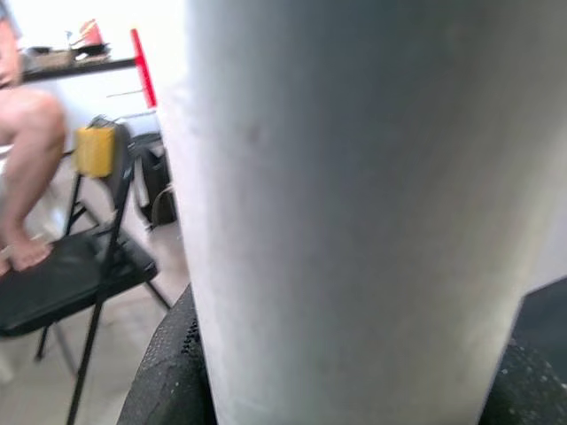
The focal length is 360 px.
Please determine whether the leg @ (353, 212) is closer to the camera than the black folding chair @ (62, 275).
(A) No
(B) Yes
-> B
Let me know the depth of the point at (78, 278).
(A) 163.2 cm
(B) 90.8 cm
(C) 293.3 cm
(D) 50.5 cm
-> B
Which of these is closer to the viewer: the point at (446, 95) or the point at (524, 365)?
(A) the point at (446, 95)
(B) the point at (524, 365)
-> A
